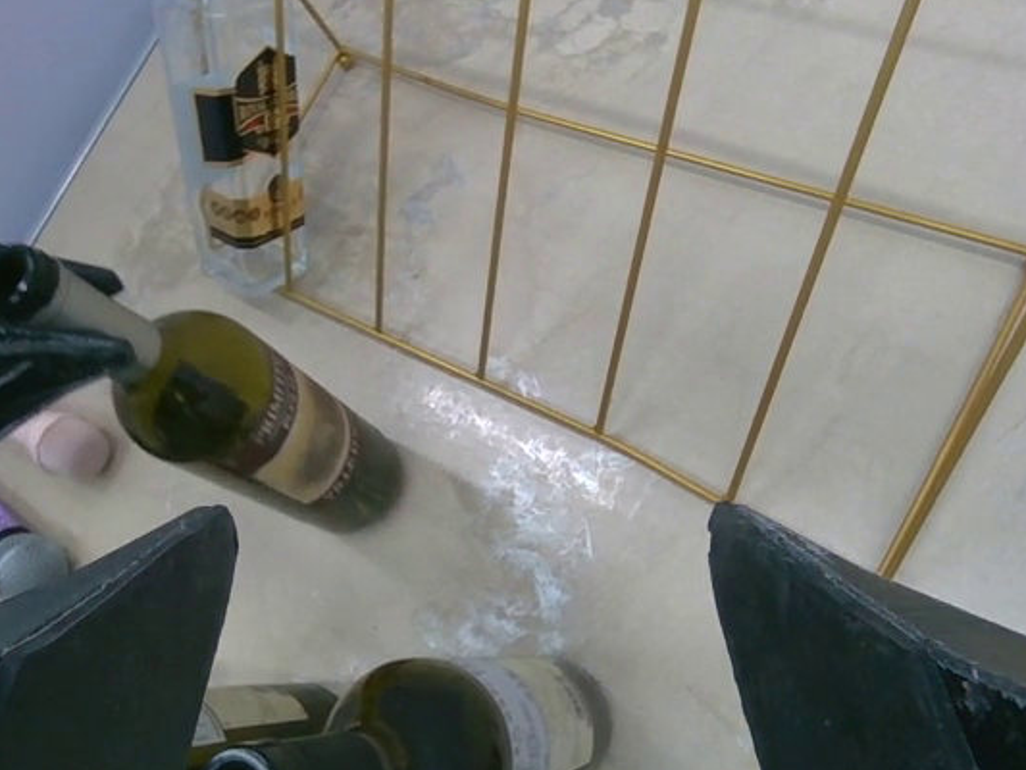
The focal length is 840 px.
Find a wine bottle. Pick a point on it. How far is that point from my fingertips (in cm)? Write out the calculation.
Where the fingertips would meet: pixel (463, 568), depth: about 14.8 cm
Wine bottle: pixel (222, 409), depth: about 38.0 cm
Ahead = object depth - fingertip depth = 38.0 - 14.8 = 23.2 cm
Right of the fingertips: about -11.2 cm
Down from the fingertips: about -3.1 cm
Total distance = sqrt(ahead^2 + right^2 + down^2) = sqrt(23.2^2 + (-11.2)^2 + (-3.1)^2) = 25.9 cm
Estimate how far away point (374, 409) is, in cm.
57.6
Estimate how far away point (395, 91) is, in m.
0.641
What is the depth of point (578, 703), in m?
0.411
